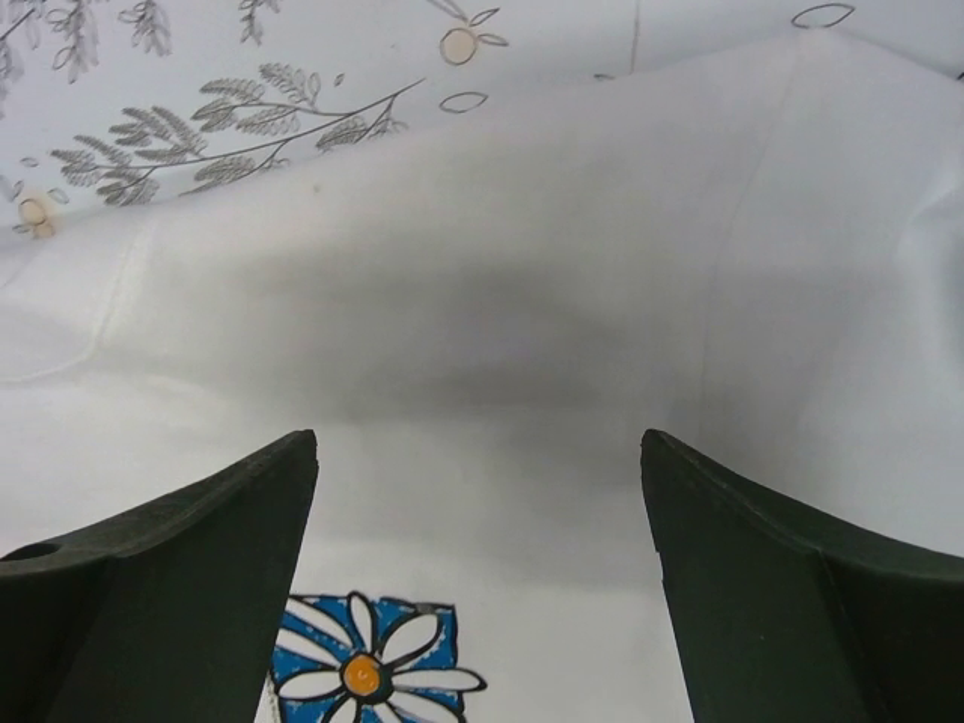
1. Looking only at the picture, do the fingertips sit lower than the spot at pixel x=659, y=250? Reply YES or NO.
YES.
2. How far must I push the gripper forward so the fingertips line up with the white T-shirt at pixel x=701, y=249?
32 millimetres.
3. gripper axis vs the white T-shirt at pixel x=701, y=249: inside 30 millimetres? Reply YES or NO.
NO.
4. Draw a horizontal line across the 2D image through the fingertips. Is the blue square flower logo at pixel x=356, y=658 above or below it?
Below.
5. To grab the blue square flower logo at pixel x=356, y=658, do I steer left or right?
Left.
